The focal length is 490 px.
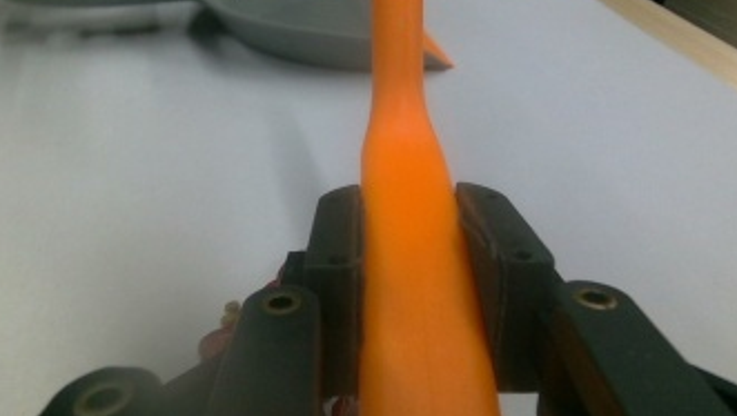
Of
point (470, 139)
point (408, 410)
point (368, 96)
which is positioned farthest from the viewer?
point (368, 96)

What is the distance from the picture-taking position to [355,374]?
7.8cm

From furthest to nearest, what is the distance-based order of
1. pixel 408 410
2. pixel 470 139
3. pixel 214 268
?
pixel 470 139 → pixel 214 268 → pixel 408 410

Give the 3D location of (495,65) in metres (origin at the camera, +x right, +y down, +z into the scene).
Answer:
(0.082, -0.092, 0.310)

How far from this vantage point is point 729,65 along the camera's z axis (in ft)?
1.206

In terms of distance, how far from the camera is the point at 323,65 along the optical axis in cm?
29.2

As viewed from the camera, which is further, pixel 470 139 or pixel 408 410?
pixel 470 139

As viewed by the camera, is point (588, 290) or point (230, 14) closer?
point (588, 290)

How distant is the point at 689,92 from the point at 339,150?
22.7cm

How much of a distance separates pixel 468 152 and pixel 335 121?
0.235 ft

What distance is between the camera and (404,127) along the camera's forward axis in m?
0.110

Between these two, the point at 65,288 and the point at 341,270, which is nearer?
the point at 341,270

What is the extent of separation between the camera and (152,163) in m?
0.224

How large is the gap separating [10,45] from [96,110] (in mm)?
102

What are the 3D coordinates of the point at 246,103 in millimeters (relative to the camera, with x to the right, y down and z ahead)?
(-67, -58, 264)

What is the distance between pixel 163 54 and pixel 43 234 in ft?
0.489

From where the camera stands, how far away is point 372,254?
9.0 centimetres

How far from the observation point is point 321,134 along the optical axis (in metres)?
0.248

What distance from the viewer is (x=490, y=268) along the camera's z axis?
79 mm

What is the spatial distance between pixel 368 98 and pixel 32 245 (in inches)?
6.90

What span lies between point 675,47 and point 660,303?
286 millimetres

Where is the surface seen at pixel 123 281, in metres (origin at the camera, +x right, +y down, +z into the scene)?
(-0.090, 0.027, 0.177)

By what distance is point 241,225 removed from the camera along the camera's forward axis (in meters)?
0.200
